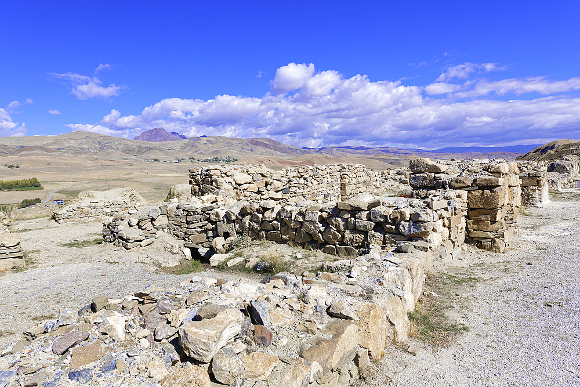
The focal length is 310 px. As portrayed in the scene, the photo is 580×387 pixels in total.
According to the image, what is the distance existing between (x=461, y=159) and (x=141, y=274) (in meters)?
22.5

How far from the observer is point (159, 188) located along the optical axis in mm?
34562

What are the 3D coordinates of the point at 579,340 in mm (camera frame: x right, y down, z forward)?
(3354, 1705, 3633)

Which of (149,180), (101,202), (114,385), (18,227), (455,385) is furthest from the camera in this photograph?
(149,180)

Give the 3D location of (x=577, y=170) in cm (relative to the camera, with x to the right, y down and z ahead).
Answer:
(2594, -209, 2827)

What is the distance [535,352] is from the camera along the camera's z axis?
3467 millimetres

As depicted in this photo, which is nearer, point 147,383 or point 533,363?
point 147,383

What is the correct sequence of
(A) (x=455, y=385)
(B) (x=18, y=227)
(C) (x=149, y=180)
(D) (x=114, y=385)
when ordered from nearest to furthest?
1. (D) (x=114, y=385)
2. (A) (x=455, y=385)
3. (B) (x=18, y=227)
4. (C) (x=149, y=180)

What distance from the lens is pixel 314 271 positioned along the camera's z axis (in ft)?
19.4

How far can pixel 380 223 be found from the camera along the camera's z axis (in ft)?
21.7

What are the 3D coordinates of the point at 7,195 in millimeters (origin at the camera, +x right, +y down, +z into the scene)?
(-26847, 165, 29797)

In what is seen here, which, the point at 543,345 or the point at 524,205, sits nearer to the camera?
the point at 543,345

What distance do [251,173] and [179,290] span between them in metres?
11.5

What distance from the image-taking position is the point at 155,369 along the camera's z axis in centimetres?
240

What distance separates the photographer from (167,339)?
277 cm

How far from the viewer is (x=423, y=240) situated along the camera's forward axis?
623 centimetres

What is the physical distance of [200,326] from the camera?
2605mm

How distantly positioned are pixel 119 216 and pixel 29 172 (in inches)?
2320

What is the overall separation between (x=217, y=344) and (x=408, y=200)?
19.4ft

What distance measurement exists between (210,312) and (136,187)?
36.0 m

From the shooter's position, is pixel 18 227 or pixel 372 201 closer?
pixel 372 201

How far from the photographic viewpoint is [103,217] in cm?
1551

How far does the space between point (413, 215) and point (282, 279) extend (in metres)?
3.40
